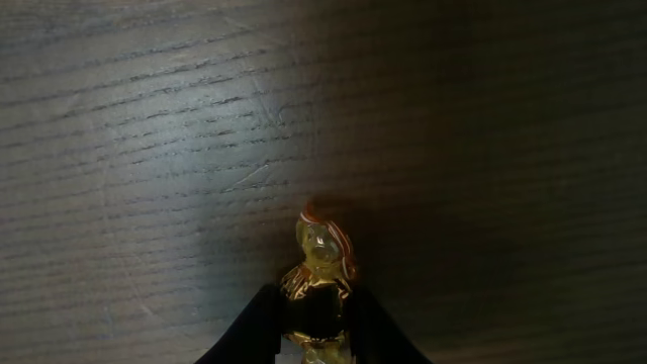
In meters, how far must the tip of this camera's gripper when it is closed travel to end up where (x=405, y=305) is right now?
0.03

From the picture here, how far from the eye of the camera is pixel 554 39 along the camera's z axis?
0.09 metres

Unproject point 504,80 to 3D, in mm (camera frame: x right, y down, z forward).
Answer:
(49, -28, 88)

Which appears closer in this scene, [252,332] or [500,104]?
[252,332]

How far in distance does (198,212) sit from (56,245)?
0.04 metres

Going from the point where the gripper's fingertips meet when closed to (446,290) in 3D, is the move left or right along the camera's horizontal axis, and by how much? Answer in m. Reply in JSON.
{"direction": "right", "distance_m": 0.039}

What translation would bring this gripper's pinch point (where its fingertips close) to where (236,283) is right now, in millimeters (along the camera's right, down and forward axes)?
(-26, -1, 1)

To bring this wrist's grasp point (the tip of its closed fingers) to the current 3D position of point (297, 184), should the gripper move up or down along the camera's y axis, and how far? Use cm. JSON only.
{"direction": "up", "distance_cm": 3.1}

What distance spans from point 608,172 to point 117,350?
159 mm

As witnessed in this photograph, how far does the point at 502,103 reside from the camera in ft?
0.29

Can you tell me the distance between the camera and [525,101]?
0.09 metres

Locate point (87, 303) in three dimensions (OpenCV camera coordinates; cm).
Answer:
(-7.2, 3.6, 10.0)

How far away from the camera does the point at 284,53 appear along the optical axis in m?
0.08

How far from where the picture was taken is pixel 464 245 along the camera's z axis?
10.0 centimetres

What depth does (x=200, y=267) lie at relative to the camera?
9.8 cm

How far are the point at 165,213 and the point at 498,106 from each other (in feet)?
0.32

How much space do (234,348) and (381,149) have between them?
0.06 meters

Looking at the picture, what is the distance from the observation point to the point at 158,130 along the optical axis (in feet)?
0.29

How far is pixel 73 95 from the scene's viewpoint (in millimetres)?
84

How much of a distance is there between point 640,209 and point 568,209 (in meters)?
0.02

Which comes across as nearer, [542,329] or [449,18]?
[449,18]

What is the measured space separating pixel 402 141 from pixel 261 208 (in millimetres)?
44

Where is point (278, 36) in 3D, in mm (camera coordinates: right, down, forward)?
(-11, -37, 82)

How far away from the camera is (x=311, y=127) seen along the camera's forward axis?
8.9cm
